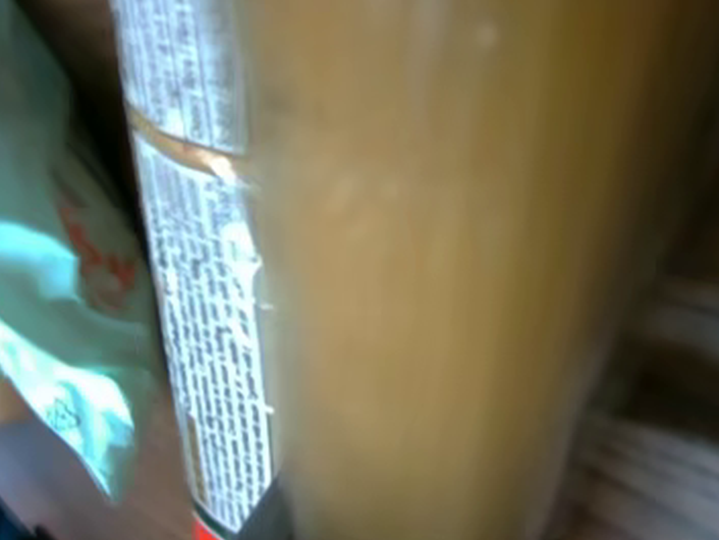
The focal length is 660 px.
The range from the camera to pixel x=27, y=151 is 15 cm.
Measured from the camera, the farther of pixel x=37, y=441 and pixel x=585, y=461 is pixel x=37, y=441.
Relative to the camera, pixel x=632, y=459 sits at a depth of 9 cm.
Looking through the camera, pixel x=640, y=331 is about 8 cm away.
A straight line from pixel x=90, y=76 to pixel x=27, y=151 would be 2 cm long.
